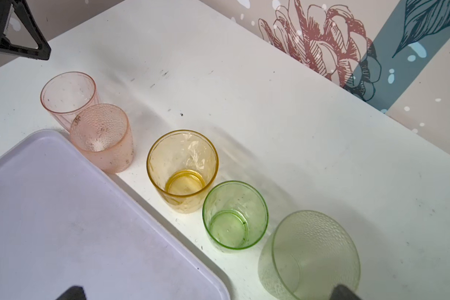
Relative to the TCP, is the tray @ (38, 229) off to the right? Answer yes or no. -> No.
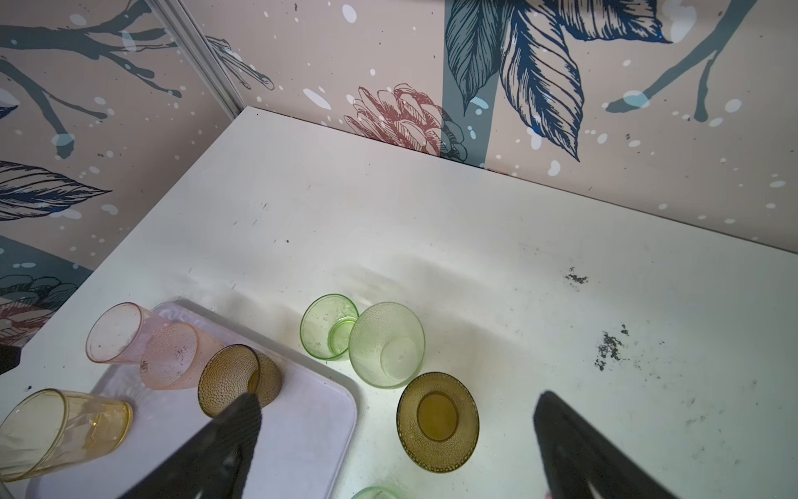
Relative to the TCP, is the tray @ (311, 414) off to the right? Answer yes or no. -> No.
